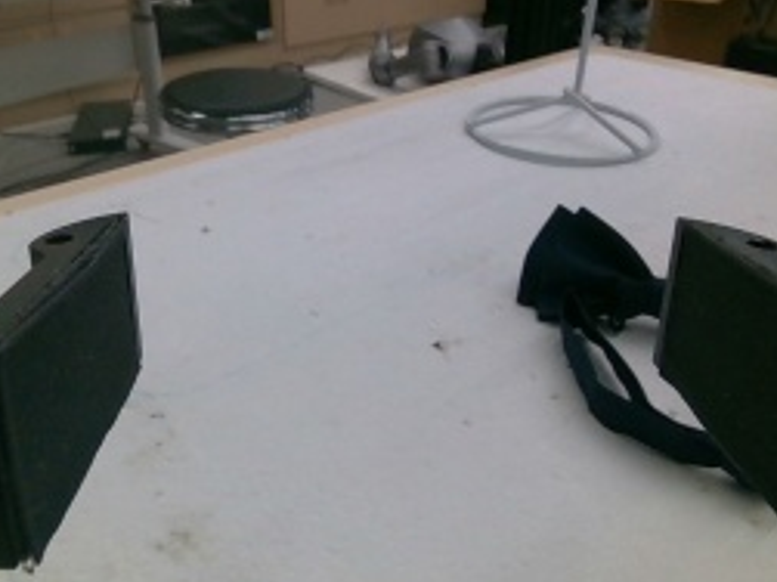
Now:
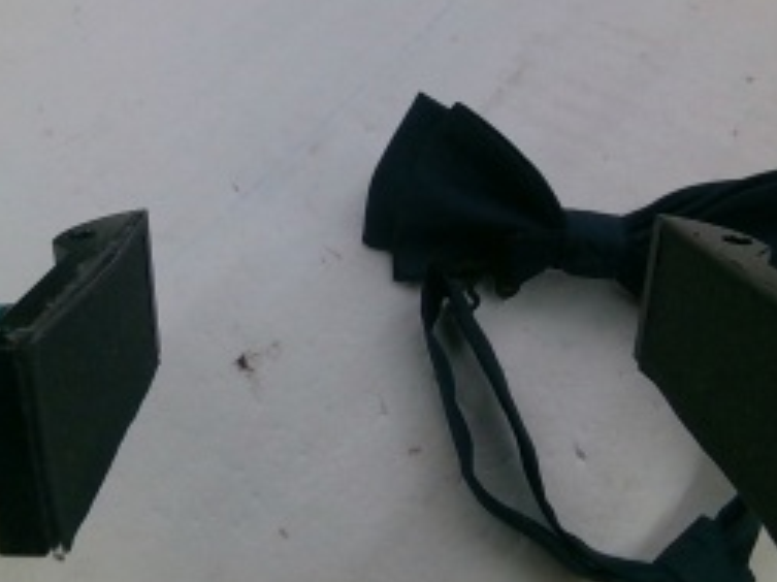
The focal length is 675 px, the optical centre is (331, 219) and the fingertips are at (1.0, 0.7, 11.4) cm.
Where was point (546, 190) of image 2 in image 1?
[640, 260]
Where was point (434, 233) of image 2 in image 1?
[567, 283]
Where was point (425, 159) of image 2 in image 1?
[562, 240]
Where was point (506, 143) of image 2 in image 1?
[613, 233]
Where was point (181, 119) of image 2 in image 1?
[393, 239]
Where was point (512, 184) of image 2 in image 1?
[618, 255]
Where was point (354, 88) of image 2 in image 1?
[508, 236]
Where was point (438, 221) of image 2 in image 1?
[569, 277]
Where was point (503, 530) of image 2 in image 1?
[617, 439]
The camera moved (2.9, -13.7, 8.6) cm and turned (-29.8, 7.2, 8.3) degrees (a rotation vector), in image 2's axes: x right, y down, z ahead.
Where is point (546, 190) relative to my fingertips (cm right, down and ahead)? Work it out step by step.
In image 1: (640, 260)
Lens distortion: small
Without the rotation = (640, 260) rotated by (29.8, -7.2, -8.3) degrees = (549, -152)
Shift in y = -152 − 190 = -342 px
Pixels from centre = -152 − 219 = -371 px
Depth = (focal length × move down − pixels from centre × move ahead) ÷ shift = (675 × (-13.7) − (-371) × 8.6) ÷ (-342) = (-9247.5 − (-3190.6)) ÷ (-342) = -6056.9 ÷ (-342) = 17.7 cm
Right of the camera = (x − centre x) × depth ÷ focal length = (546 − 331) × 17.7 ÷ 675 = 5.6 cm
Down from the camera = (y − centre y) × depth ÷ focal length = (190 − 219) × 17.7 ÷ 675 = -0.8 cm
Offset = (right, down, depth) − fingertips = (5.6, -0.8, 17.7) − (1.0, 0.7, 11.4) = (4.6, -1.5, 6.3) cm
Is that point where the fingertips would close? no
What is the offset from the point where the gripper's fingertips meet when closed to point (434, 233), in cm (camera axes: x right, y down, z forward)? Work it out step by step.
In image 1: (567, 283)
Lens distortion: small
Without the rotation = (567, 283) rotated by (29.8, -7.2, -8.3) degrees = (473, -114)
Shift in y = -114 − 233 = -347 px
Pixels from centre = -114 − 219 = -333 px
Depth = (focal length × move down − pixels from centre × move ahead) ÷ shift = (675 × (-13.7) − (-333) × 8.6) ÷ (-347) = (-9247.5 − (-2863.8)) ÷ (-347) = -6383.7 ÷ (-347) = 18.4 cm
Right of the camera = (x − centre x) × depth ÷ focal length = (434 − 331) × 18.4 ÷ 675 = 2.8 cm
Down from the camera = (y − centre y) × depth ÷ focal length = (233 − 219) × 18.4 ÷ 675 = 0.4 cm
Offset = (right, down, depth) − fingertips = (2.8, 0.4, 18.4) − (1.0, 0.7, 11.4) = (1.8, -0.3, 7.0) cm
Is that point where the fingertips would close? no
